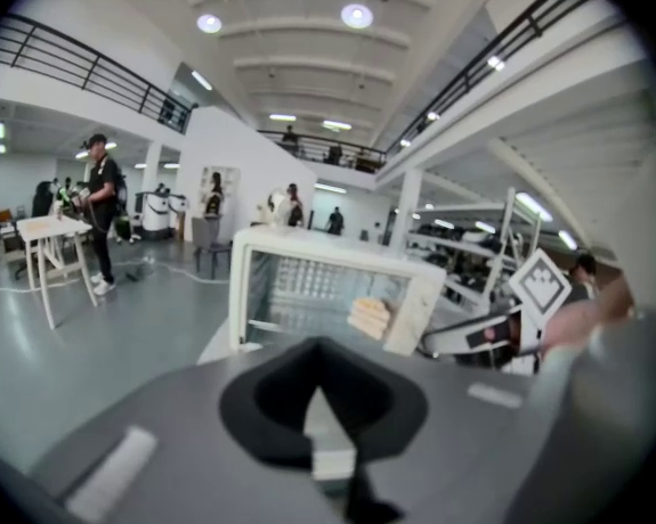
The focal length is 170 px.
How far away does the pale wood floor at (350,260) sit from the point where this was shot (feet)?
Not in the image
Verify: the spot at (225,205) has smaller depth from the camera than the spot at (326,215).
Yes
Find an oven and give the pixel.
(325,293)
